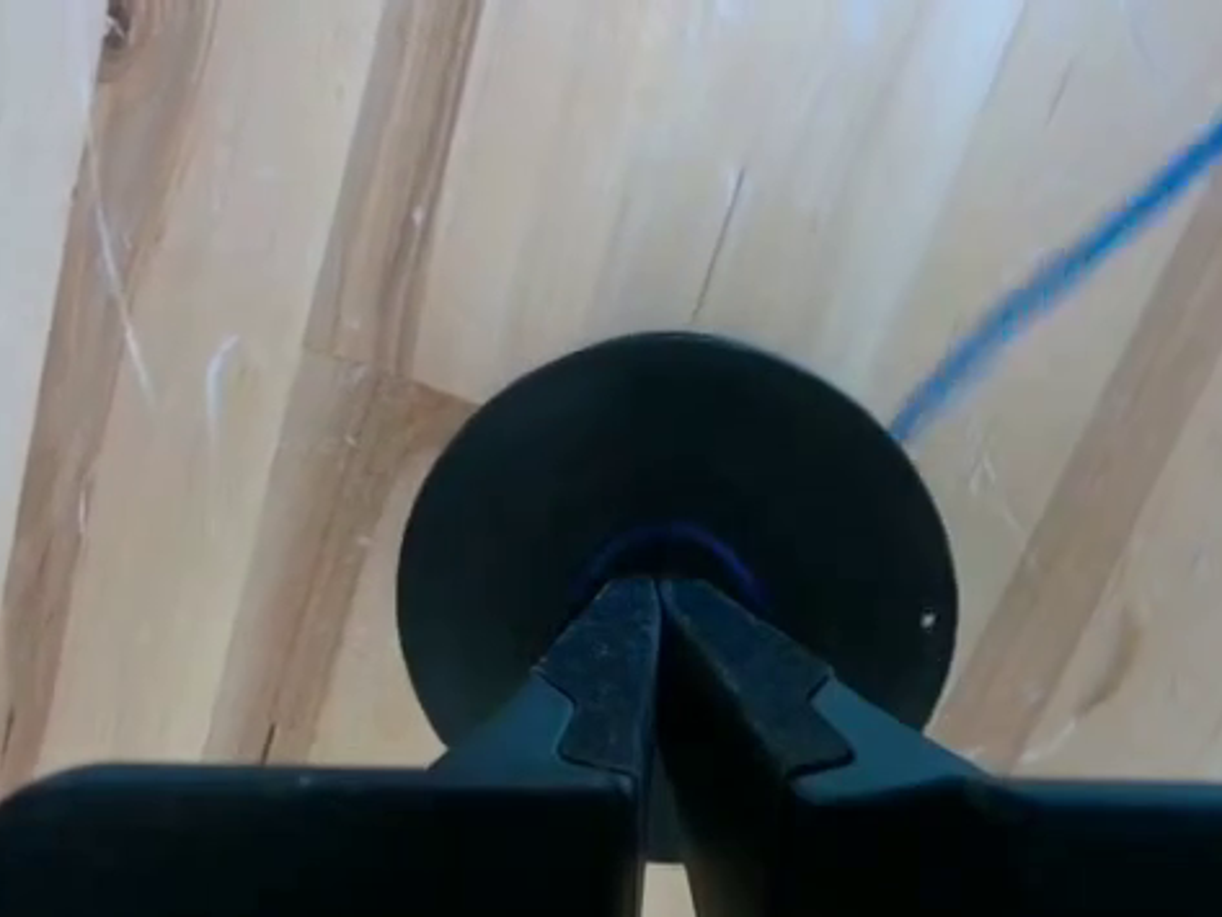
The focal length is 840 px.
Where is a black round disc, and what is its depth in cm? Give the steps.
Location: (497, 569)
Endpoints: (401, 547), (940, 523)
Size in pixels = √((940 - 401)² + (547 - 523)²) = 540 px
Real size ≈ 7.9 cm
Depth = focal length · real size / size in pixels = 840 · 7.9 / 540 = 12.3 cm
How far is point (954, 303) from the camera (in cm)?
12.1
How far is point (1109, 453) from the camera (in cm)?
12.2
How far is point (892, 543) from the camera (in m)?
0.118
